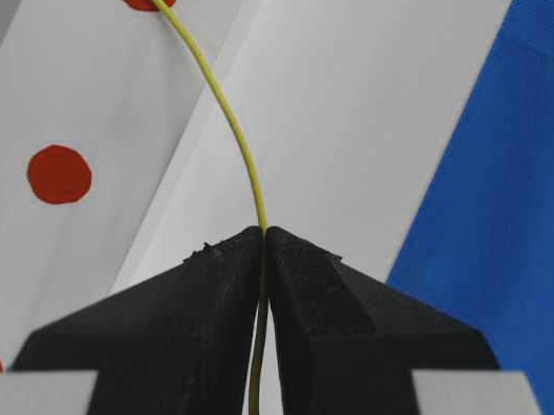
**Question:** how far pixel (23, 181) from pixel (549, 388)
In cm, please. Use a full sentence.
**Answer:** In the real scene, pixel (23, 181) and pixel (549, 388) are separated by 20.7 cm, point to point.

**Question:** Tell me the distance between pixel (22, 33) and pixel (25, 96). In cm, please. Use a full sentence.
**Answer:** In the real scene, pixel (22, 33) and pixel (25, 96) are separated by 1.7 cm, point to point.

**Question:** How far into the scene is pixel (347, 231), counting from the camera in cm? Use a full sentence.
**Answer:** As far as I can tell, pixel (347, 231) is 22.4 cm from the camera.

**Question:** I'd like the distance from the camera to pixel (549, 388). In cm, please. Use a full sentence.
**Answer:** In this image, the depth of pixel (549, 388) is roughly 26.1 cm.

